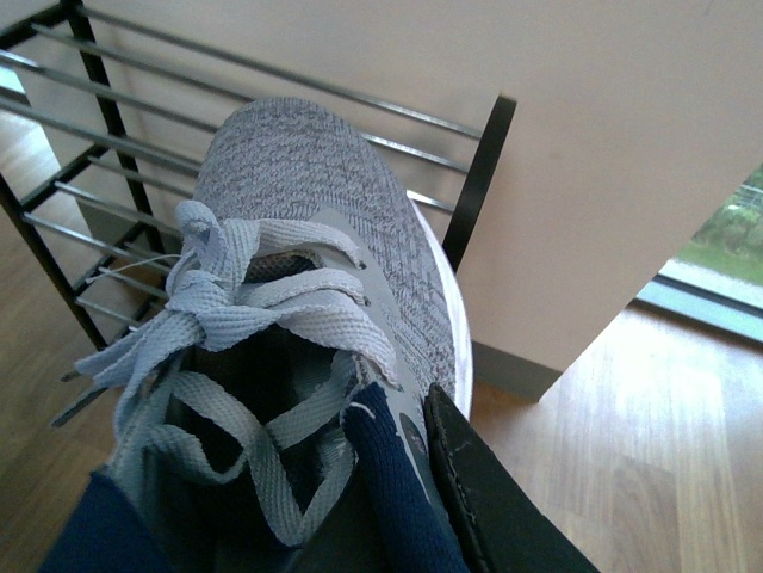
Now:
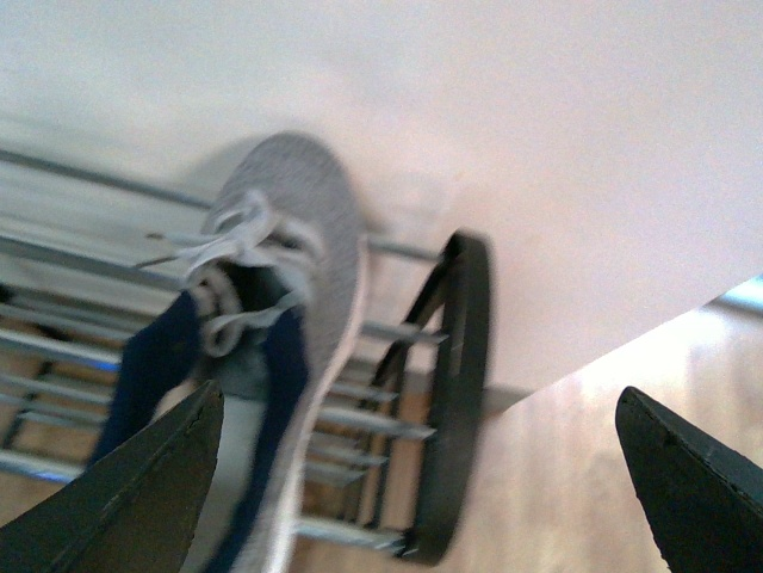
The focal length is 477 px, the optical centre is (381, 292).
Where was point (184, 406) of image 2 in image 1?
on the gripper
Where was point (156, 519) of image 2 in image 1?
on the gripper
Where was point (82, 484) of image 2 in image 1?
on the gripper
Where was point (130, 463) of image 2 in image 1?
on the gripper
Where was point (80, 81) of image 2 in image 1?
[336, 69]
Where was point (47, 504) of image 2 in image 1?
on the gripper
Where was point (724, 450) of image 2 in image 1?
on the gripper
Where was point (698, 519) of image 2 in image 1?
on the gripper
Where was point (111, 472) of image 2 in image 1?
on the gripper
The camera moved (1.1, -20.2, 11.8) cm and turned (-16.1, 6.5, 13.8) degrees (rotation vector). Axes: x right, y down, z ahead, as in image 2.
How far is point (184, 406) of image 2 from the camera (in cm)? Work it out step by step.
Same point in image 1: it moves with the camera, so can't triangulate
Depth ≈ 8.8 cm
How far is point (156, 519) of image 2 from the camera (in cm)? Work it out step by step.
Same point in image 1: it moves with the camera, so can't triangulate
Depth ≈ 7.5 cm
